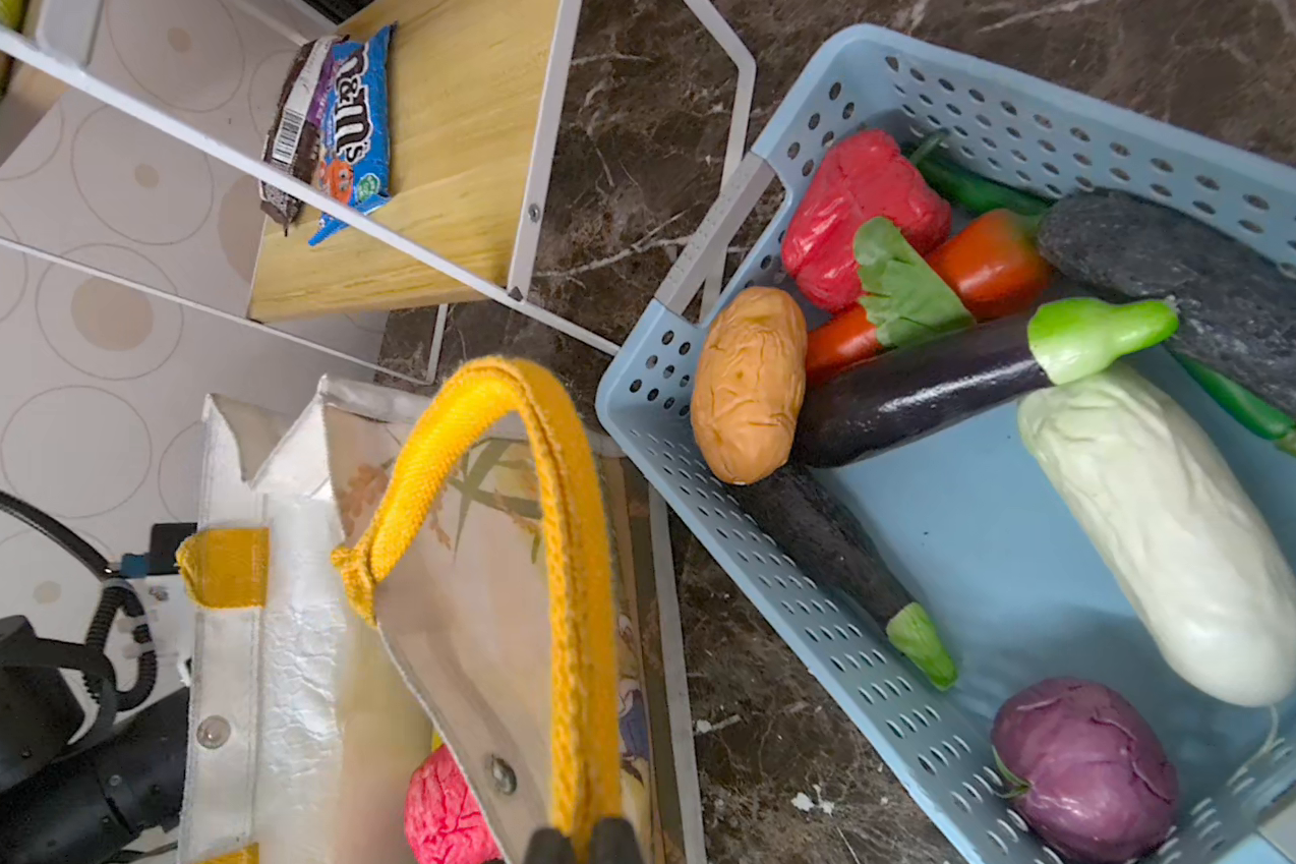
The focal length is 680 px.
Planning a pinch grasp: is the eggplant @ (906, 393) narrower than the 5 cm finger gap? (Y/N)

Y.

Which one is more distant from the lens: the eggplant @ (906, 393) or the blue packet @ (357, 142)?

The blue packet.

